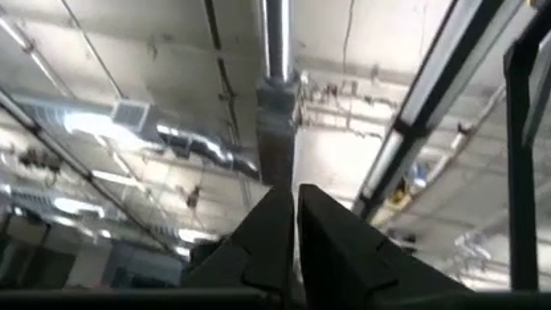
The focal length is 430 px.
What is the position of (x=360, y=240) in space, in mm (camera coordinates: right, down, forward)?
(15, 15, 76)

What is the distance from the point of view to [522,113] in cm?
90.1

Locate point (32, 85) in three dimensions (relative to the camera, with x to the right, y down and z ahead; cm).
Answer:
(-203.8, -58.1, 345.9)

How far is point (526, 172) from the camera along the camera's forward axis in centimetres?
83.8

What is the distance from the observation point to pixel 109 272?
5.375 metres

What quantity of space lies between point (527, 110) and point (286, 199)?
965mm

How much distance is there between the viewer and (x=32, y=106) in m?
3.433

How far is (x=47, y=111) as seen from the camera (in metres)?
3.463

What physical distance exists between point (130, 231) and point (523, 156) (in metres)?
5.294

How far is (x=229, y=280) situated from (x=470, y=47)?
1.850 metres

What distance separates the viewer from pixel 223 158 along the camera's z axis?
368.3 centimetres

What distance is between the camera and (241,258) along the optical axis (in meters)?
0.069

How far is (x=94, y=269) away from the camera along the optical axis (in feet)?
17.506

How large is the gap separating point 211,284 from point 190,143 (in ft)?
11.895

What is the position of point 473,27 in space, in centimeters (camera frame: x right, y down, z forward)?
(74.0, -48.0, 160.5)

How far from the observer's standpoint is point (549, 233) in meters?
3.927
